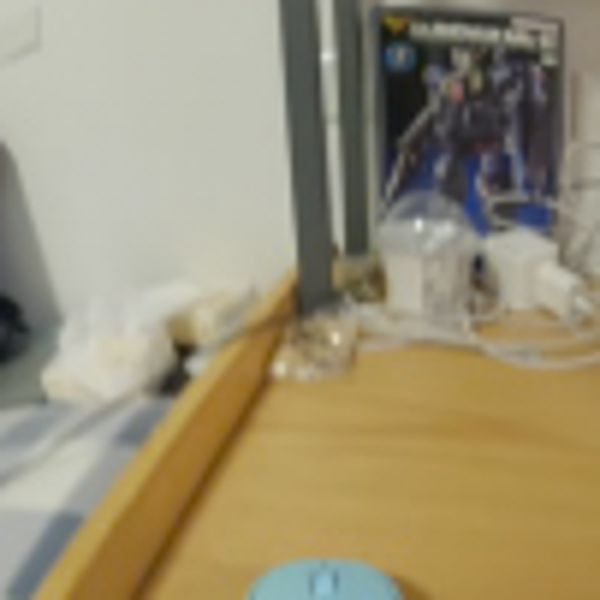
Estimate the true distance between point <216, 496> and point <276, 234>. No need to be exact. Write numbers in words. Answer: Forty-six centimetres.
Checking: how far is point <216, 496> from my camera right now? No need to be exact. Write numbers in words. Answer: Twenty-nine centimetres.
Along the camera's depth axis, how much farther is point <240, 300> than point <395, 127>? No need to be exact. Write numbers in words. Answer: Thirteen centimetres.
